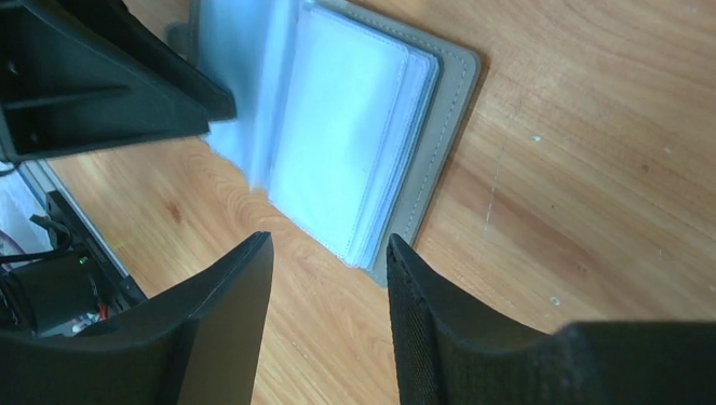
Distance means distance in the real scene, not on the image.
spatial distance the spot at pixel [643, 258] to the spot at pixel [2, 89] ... 9 inches
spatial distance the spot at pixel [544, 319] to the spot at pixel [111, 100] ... 8 inches
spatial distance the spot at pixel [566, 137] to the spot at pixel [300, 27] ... 4 inches
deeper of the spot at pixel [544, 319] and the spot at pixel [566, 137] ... the spot at pixel [544, 319]
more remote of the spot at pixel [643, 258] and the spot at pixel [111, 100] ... the spot at pixel [111, 100]
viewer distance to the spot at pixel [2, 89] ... 7 inches
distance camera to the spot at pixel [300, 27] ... 7 inches
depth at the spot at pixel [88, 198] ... 17 inches
